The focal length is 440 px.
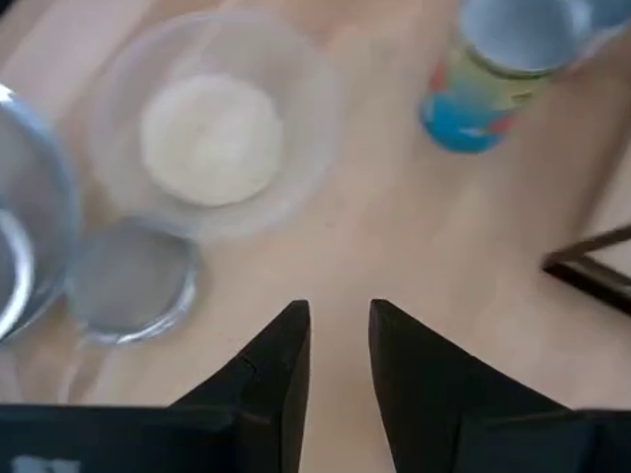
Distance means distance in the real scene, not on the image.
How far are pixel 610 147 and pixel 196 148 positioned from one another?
0.30 metres

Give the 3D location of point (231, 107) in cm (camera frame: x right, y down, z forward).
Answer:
(-6.0, -9.2, 31.0)

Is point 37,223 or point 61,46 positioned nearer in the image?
point 37,223

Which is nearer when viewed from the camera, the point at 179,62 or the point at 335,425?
the point at 335,425

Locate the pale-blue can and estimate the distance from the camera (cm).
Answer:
[522,42], 23.2 cm

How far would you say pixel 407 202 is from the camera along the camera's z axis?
310 mm

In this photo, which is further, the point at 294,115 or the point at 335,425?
the point at 294,115

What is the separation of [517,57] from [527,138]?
10.8 cm

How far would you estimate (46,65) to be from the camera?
0.33 m

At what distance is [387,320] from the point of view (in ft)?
0.30

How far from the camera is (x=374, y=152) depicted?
1.044 feet

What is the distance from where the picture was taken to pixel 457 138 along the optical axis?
30.0cm

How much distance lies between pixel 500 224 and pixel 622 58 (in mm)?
167

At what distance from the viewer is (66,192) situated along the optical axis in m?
0.27

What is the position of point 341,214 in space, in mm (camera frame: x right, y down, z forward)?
(18, -15, 307)

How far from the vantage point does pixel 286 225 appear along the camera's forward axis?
30.4cm

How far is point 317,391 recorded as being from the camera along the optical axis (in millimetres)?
277

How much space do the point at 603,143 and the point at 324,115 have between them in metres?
0.21
